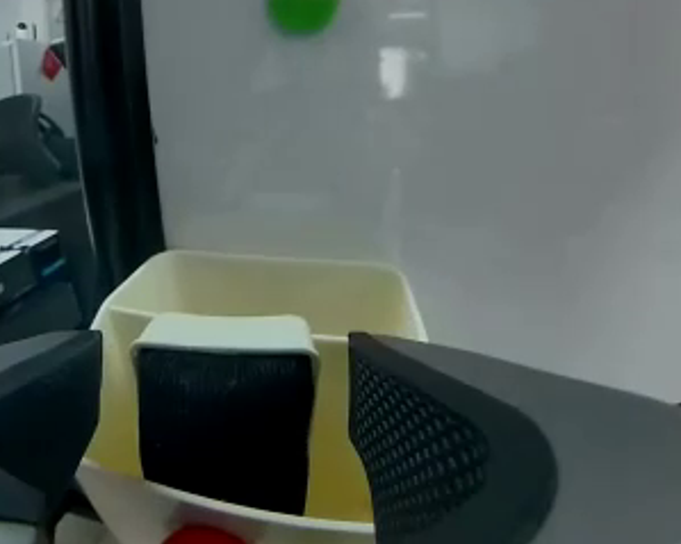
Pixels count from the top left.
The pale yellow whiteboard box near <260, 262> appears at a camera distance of 16.5 centimeters.
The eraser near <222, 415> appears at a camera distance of 10.4 centimeters.
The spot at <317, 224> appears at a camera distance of 16.0 centimeters.
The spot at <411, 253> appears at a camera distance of 17.0 centimeters.
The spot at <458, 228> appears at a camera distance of 16.5 centimeters.
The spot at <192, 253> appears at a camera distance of 16.1 centimeters.
